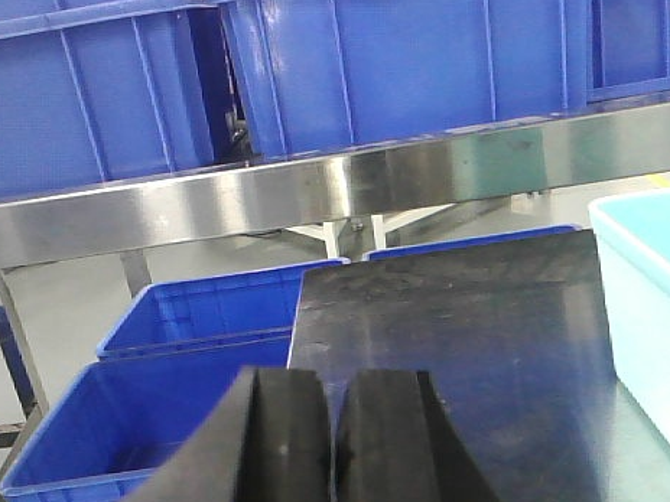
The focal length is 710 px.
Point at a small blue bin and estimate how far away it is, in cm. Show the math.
Pixel: (435, 39)
Endpoints: (236, 72), (589, 14)
Span in the image = √((589 - 236)² + (72 - 14)²) = 358 px
Physical span ≈ 32.2 cm
Distance = focal length × physical span / span in the image = 710 × 32.2 / 358 = 63.9 cm
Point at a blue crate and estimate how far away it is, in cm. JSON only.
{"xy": [127, 413], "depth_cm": 112.4}
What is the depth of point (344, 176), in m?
0.627
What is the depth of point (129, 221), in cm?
64.8
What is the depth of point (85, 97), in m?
0.664
